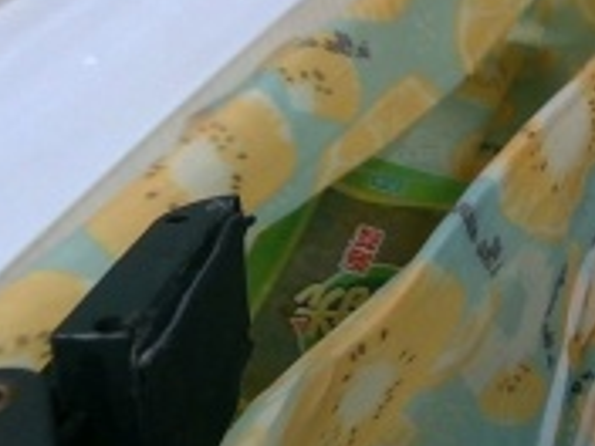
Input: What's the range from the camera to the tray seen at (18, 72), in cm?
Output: 39.9
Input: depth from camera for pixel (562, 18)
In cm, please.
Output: 26.8
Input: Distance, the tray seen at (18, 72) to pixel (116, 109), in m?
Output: 0.065
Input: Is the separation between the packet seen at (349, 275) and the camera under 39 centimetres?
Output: Yes
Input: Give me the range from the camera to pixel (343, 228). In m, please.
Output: 0.286
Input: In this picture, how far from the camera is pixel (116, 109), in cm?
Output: 37.2
